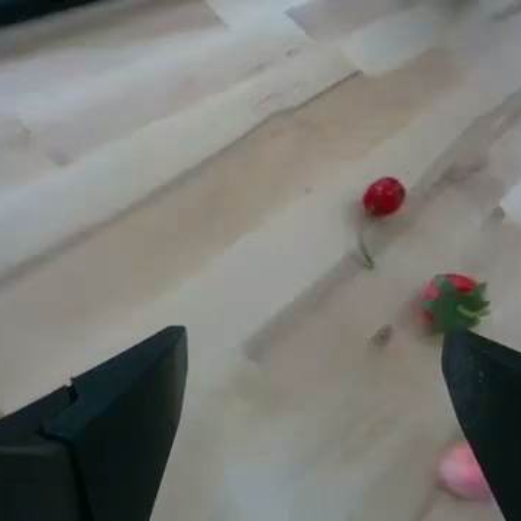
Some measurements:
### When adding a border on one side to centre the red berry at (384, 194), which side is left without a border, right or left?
left

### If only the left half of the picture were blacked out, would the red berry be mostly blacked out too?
no

